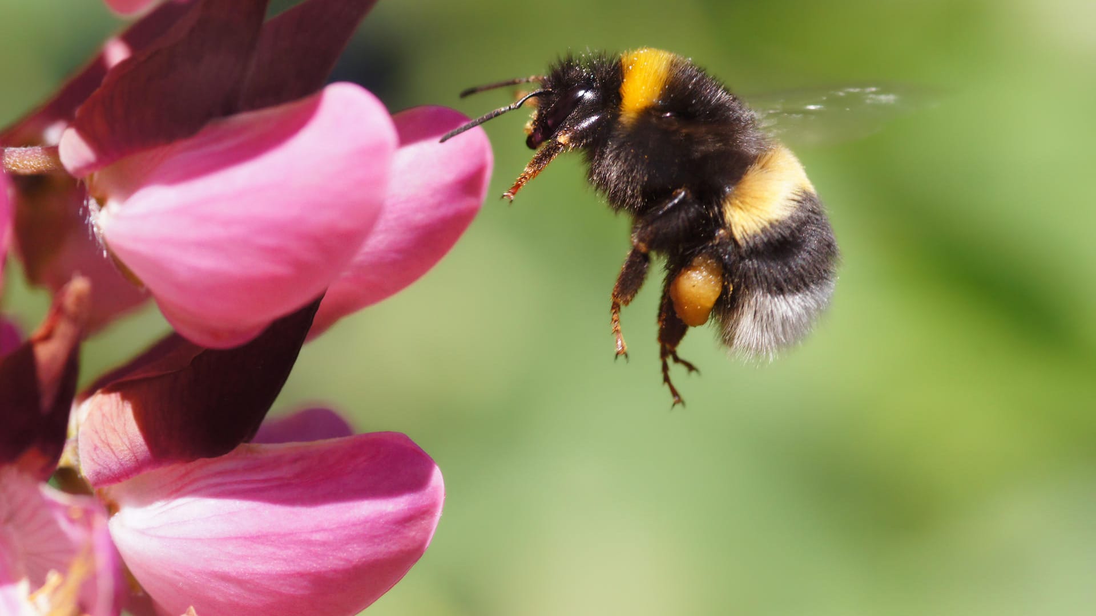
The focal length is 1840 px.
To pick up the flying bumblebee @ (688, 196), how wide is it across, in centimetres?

Roughly 1.0 centimetres.

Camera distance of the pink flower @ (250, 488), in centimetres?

6.9 centimetres.

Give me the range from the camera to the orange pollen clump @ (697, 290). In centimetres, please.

Maybe 7.9 centimetres.

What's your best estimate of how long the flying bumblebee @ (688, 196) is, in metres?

I'd put the flying bumblebee @ (688, 196) at 0.016 metres.

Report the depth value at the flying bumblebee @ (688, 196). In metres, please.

I'd say 0.079 metres.

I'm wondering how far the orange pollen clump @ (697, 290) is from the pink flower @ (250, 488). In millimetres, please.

About 22 millimetres, straight-line.

